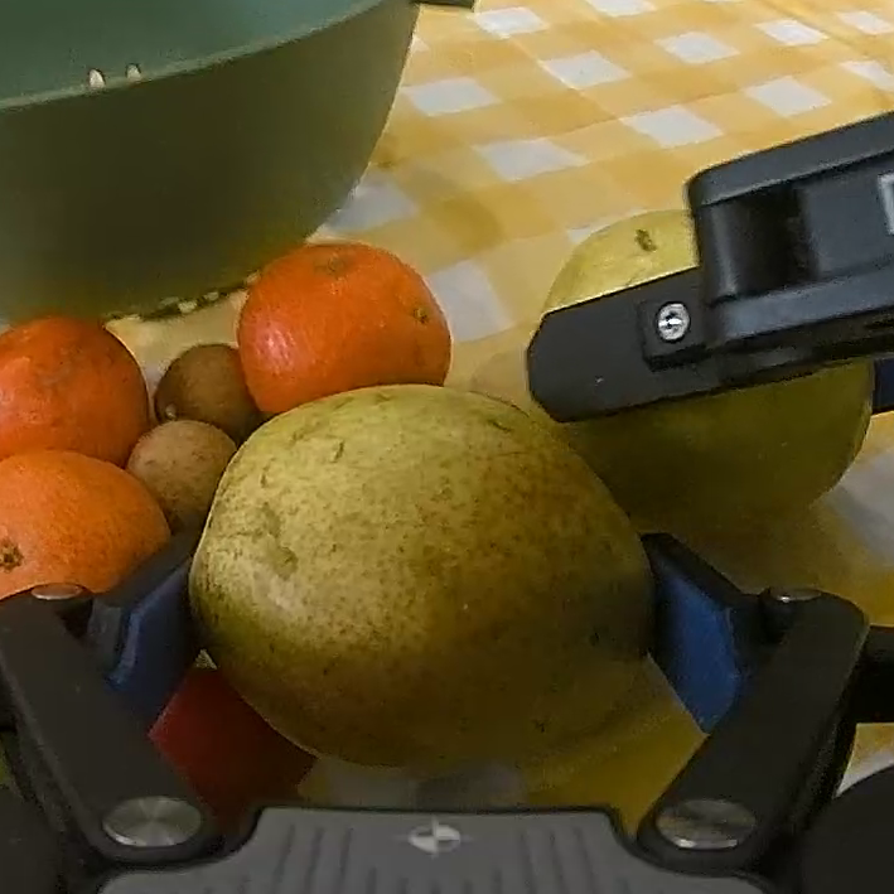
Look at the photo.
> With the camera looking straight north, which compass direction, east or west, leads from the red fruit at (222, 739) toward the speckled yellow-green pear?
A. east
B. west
A. east
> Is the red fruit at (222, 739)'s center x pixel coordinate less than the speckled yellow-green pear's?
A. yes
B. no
A. yes
